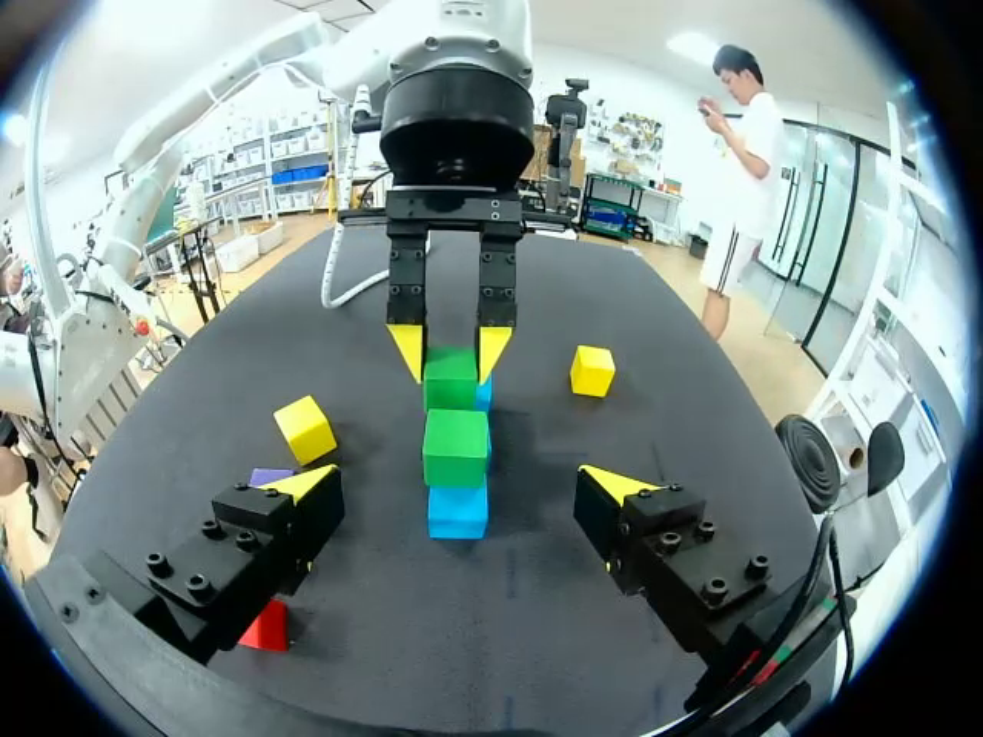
Between the yellow cube at (301,421) and the blue cube at (458,510), which is nearer the lens?
A: the blue cube B: the yellow cube
=> A
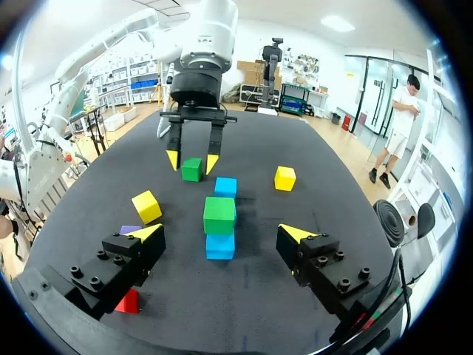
Between the green cube at (219,210) and the blue cube at (225,185), which is nearer the lens?
A: the green cube B: the blue cube
=> A
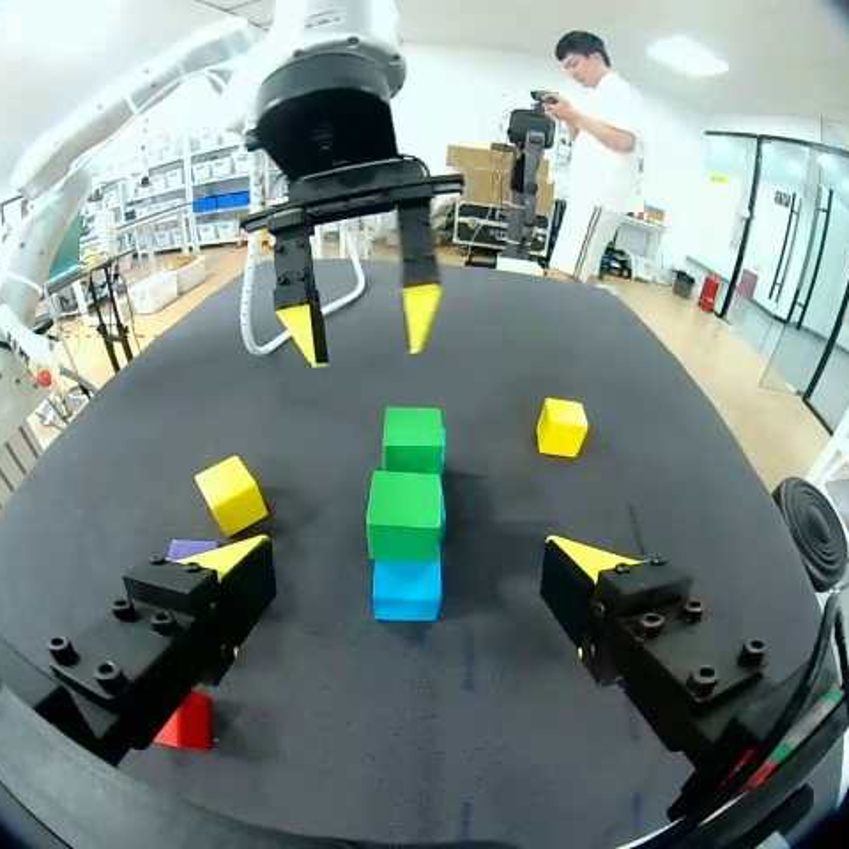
Between the yellow cube at (227,485) and the green cube at (404,503), which is nearer the lens?
A: the green cube B: the yellow cube
=> A
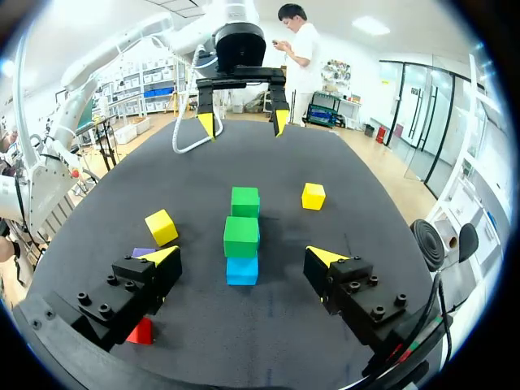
Between the green cube at (240,231) and the yellow cube at (159,223), which is nearer the lens?
A: the green cube B: the yellow cube
=> A
